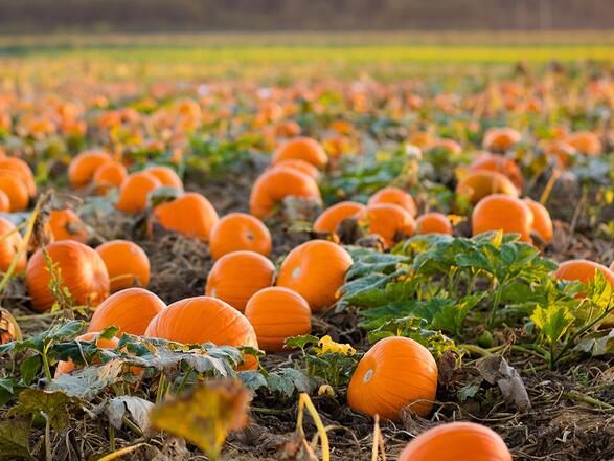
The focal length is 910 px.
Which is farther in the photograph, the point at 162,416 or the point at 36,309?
the point at 36,309

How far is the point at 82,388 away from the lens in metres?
2.37

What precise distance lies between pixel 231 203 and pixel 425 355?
3.84 m

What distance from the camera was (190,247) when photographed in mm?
5015

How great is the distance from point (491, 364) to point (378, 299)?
71 cm

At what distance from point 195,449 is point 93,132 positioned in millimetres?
6901

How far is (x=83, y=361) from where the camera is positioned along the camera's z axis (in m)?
2.41

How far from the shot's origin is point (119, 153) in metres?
7.24

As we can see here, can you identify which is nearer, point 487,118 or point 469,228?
point 469,228

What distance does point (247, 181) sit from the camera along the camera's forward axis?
7284mm

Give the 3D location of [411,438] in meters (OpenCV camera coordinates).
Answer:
(0.31, 0.62, 2.72)

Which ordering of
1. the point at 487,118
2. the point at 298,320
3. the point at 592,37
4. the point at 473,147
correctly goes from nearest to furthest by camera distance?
the point at 298,320, the point at 473,147, the point at 487,118, the point at 592,37

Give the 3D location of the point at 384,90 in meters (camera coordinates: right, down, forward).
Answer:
(1.09, -1.97, 12.88)

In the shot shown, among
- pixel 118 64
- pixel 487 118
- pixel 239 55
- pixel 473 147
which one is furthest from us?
pixel 239 55

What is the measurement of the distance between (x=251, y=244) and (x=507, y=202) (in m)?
1.33

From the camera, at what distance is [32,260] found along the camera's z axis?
408cm

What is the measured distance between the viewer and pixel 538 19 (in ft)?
245

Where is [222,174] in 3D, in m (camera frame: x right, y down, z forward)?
(-0.69, -0.46, 7.44)

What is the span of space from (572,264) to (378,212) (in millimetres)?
1190

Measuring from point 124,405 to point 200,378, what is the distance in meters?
0.26

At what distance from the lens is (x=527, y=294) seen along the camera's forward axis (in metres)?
3.46

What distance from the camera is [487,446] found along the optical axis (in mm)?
2075

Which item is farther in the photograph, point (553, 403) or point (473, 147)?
point (473, 147)
